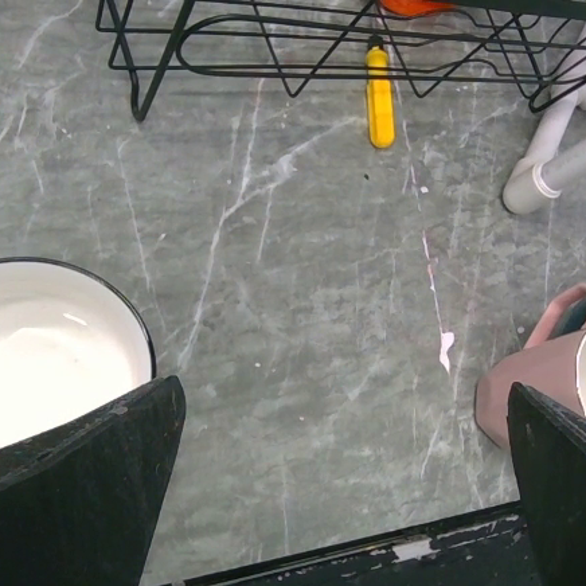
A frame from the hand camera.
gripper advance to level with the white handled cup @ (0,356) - 89 millimeters
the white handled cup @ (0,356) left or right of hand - Left
